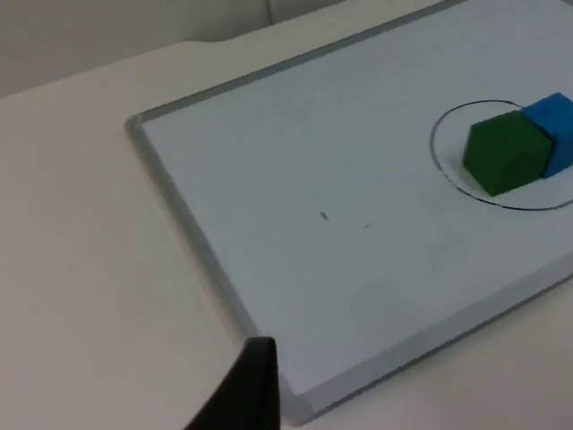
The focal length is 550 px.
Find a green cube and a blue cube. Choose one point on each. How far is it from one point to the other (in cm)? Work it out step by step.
Green cube: pixel (506, 156), depth ≈ 47.3 cm
Blue cube: pixel (550, 114), depth ≈ 50.0 cm
Offset across the image ≈ 6.5 cm
Depth offset = 50.0 - 47.3 = 2.7 cm
Straight-line distance = sqrt(offset across the image^2 + depth offset^2) = sqrt(6.5^2 + 2.7^2) = 7.0 cm
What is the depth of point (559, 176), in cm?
52.1
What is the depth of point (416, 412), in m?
0.388
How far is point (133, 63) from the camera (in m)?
0.700
